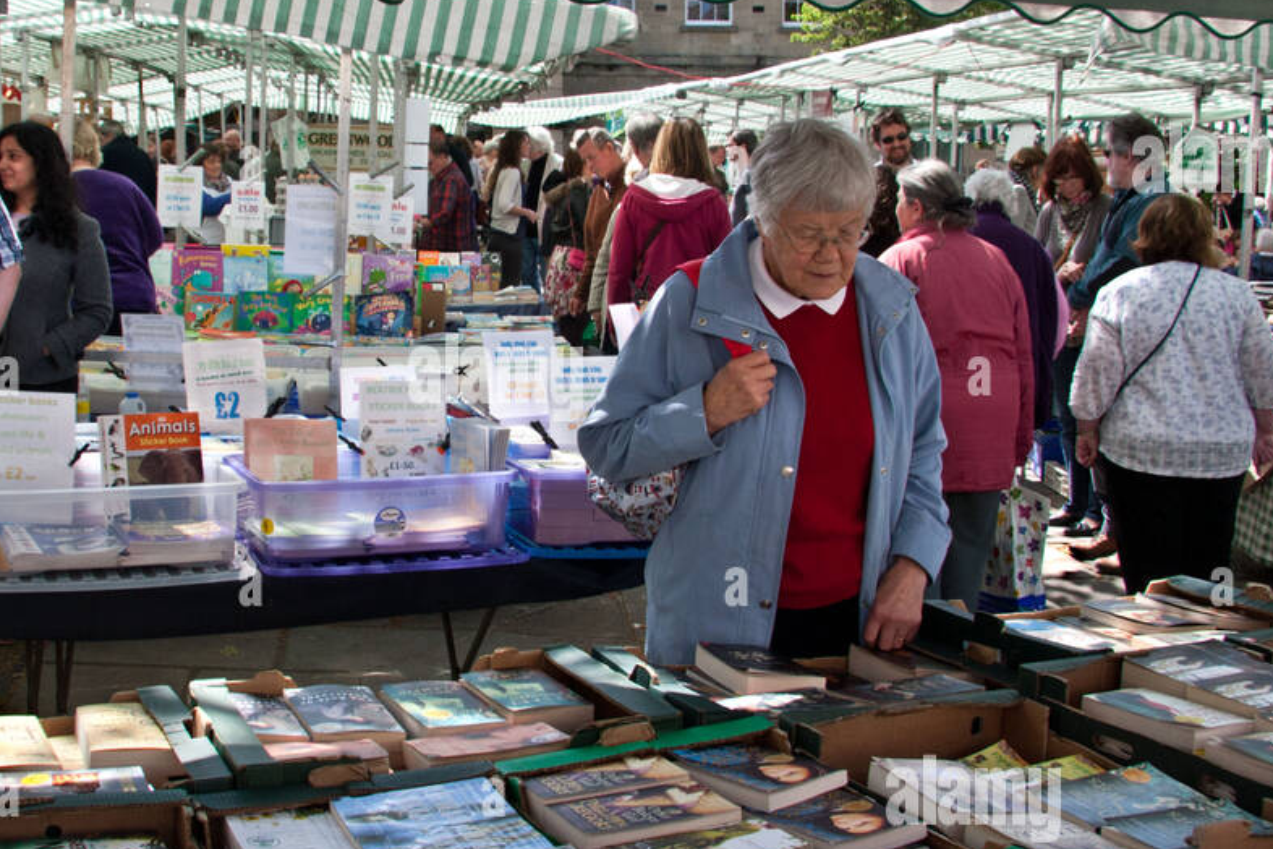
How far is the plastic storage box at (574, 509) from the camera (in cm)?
419.1
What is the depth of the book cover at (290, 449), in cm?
400.4
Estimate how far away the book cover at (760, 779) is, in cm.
226.4
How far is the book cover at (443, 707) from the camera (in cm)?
259.8
